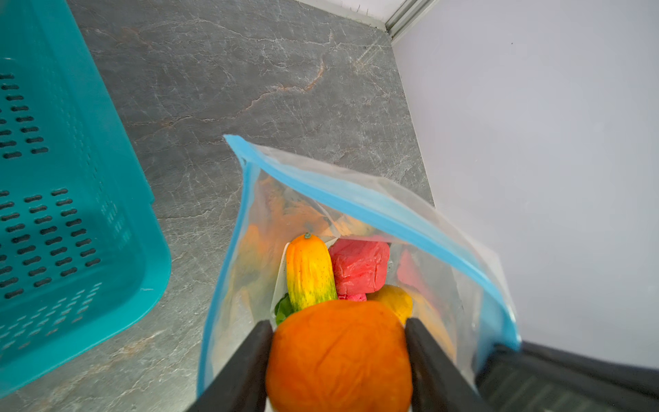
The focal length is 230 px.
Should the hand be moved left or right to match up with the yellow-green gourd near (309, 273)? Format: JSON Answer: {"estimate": "left"}
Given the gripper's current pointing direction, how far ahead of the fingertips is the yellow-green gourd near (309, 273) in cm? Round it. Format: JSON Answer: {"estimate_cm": 10}
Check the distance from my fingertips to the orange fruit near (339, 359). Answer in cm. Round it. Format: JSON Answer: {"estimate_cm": 2}
